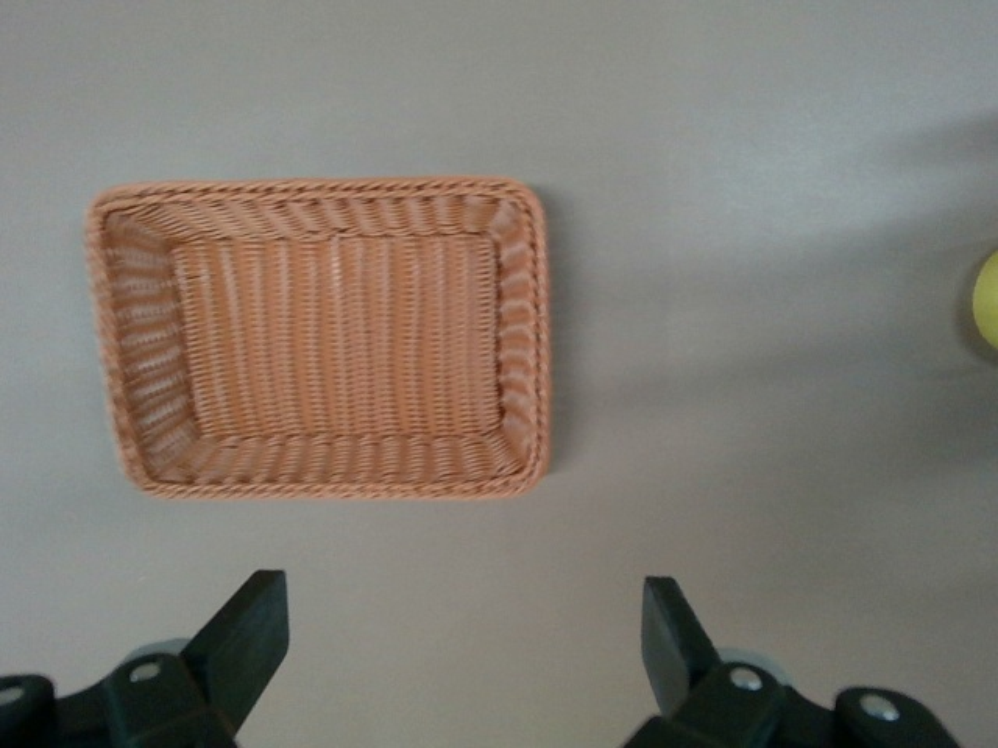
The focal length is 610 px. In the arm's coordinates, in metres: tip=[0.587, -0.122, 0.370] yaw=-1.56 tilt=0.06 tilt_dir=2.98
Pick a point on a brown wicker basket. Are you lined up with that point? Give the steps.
Brown wicker basket: pixel (331, 338)
Spot straight below the gripper: (496, 393)
Gap right in the image: about -0.141 m
Gap up in the image: about 0.049 m
Image right, in the arm's axes = (cos(yaw), sin(yaw)) = (cos(-1.56), sin(-1.56)) = (0.011, -1.000)
Image up, in the arm's axes = (-sin(yaw), cos(yaw)) = (1.000, 0.011)
Move = gap right * image right + gap up * image up = -0.141 * (0.011, -1.000) + 0.049 * (1.000, 0.011) = (0.047, 0.142) m
Target = tip + move = (0.587, -0.122) + (0.047, 0.142) = (0.634, 0.020) m
Length of the move = sqrt(0.047^2 + 0.142^2) = 0.150 m
Lined up (within 0.02 m)? 0.150 >= 0.02, so no
